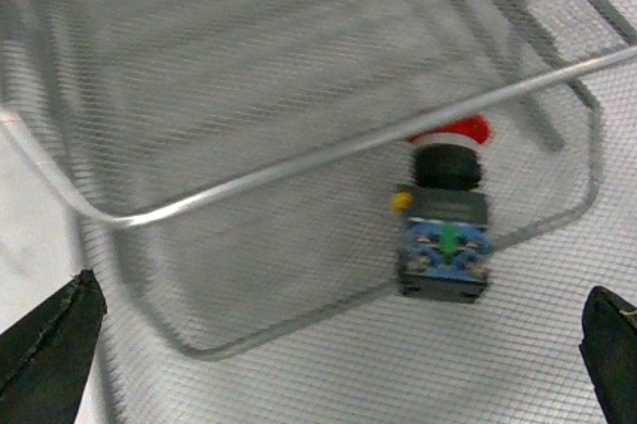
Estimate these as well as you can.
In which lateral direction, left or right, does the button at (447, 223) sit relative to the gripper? Right, no doubt.
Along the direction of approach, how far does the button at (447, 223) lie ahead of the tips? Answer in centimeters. Still 14.3 cm.
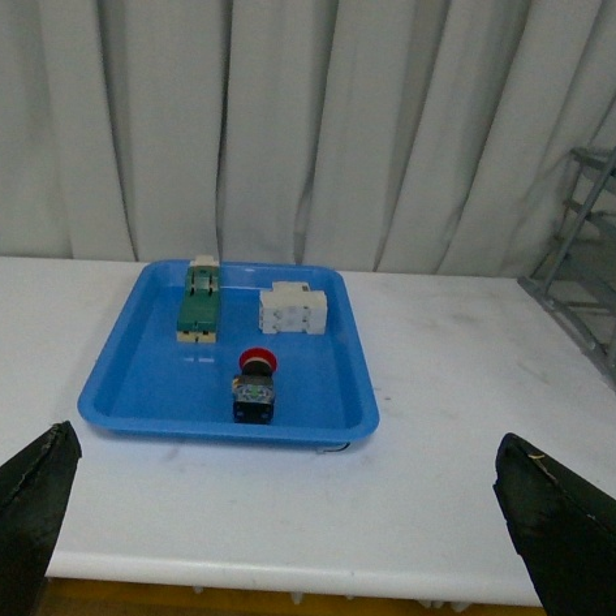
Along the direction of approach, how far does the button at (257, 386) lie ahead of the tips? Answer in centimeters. Still 30.8 cm.
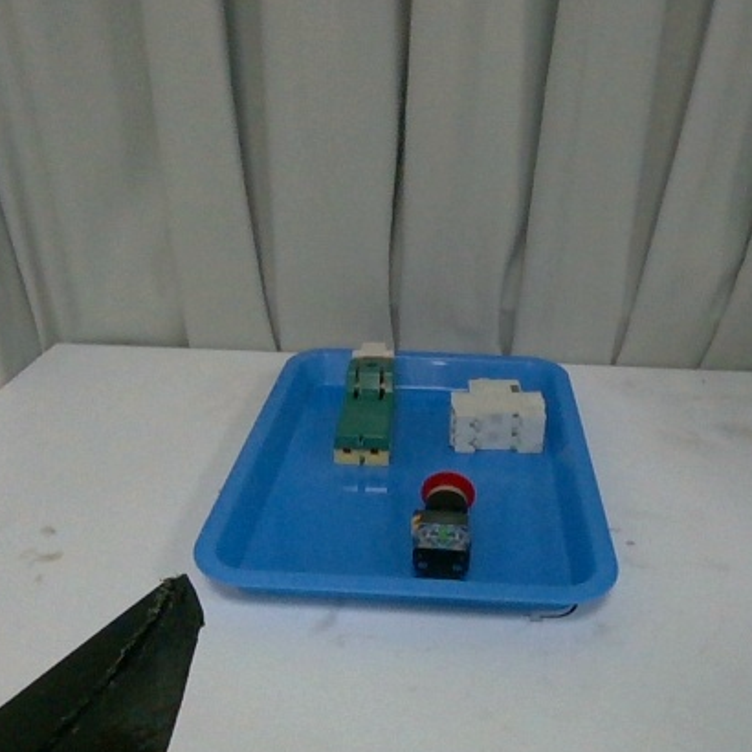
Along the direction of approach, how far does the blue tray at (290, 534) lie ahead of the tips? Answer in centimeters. Still 33.4 cm.
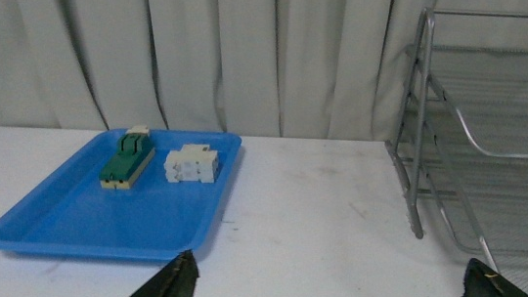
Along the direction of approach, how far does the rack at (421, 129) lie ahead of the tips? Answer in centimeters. Still 39.1 cm.
